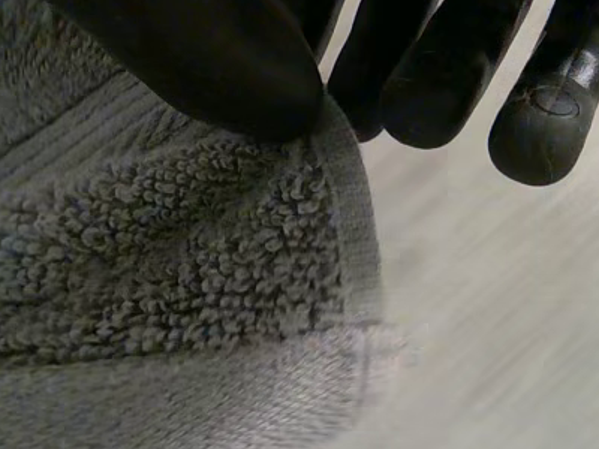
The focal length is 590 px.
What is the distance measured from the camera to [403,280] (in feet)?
1.674

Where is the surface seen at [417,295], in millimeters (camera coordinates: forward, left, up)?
(506, -102, -61)

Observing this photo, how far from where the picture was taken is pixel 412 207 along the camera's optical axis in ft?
1.706

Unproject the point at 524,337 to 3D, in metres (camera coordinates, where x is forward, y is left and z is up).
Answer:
(0.487, -0.189, -0.095)

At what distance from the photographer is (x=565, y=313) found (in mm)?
485

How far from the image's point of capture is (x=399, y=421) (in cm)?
49.0

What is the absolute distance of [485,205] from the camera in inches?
20.09

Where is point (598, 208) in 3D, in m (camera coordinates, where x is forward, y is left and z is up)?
(0.496, -0.261, 0.013)

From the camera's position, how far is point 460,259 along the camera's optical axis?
0.506 m

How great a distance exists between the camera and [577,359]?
0.478 meters

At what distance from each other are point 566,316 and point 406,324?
13.5 centimetres

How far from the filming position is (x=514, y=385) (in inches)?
18.95

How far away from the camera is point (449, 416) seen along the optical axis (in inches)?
19.08
